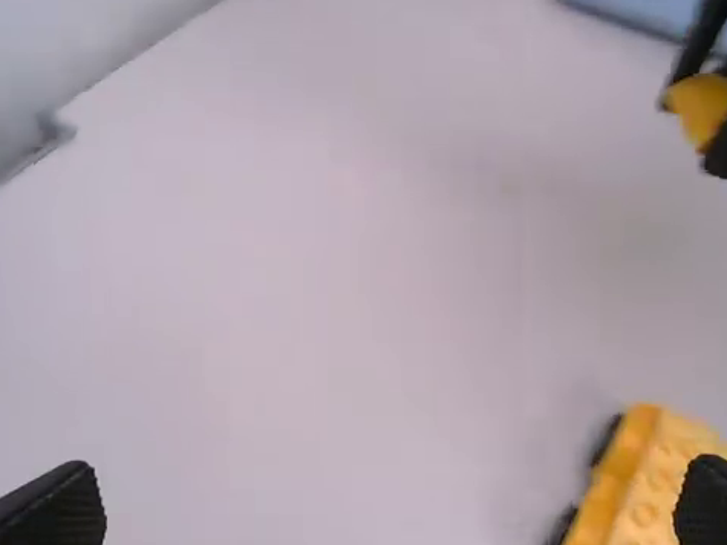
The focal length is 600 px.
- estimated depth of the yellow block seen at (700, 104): 0.213 m
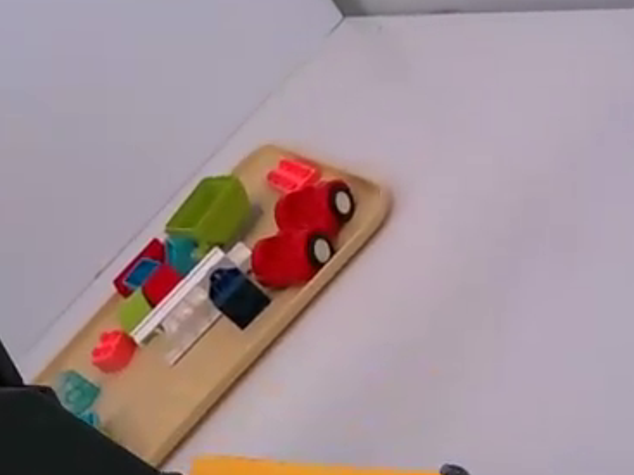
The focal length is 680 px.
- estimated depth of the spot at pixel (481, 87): 0.534 m
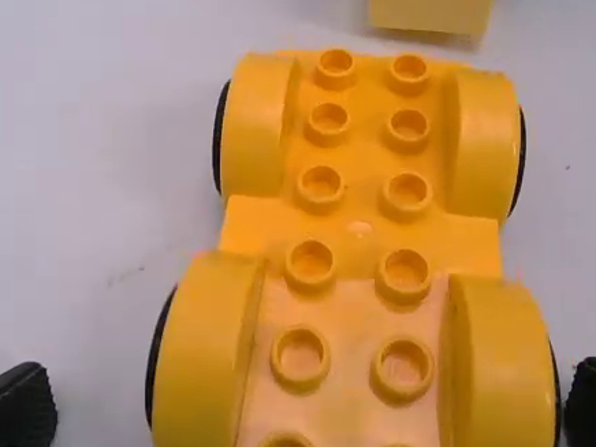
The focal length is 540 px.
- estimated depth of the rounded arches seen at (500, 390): 0.072 m
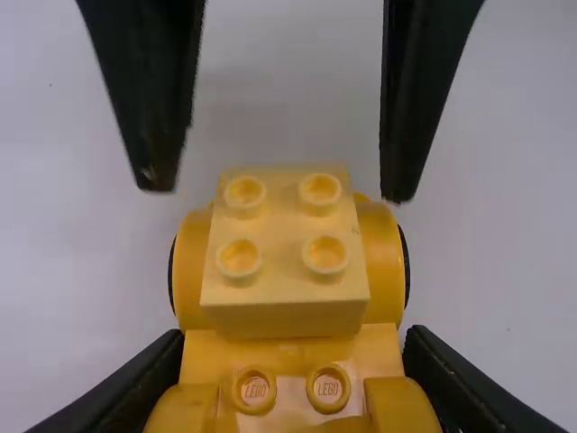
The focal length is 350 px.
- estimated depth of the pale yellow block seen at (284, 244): 0.075 m
